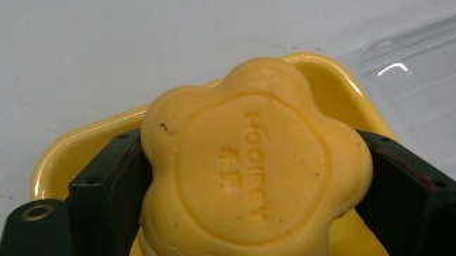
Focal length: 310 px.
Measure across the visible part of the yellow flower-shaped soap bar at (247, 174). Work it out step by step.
Actual span ≈ 5.1 cm
Edge pixels: (154, 174), (370, 174)
Apparent span = 370 - 154 = 216 px
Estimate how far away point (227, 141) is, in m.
0.067
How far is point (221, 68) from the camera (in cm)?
16.8
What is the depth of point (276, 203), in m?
0.063
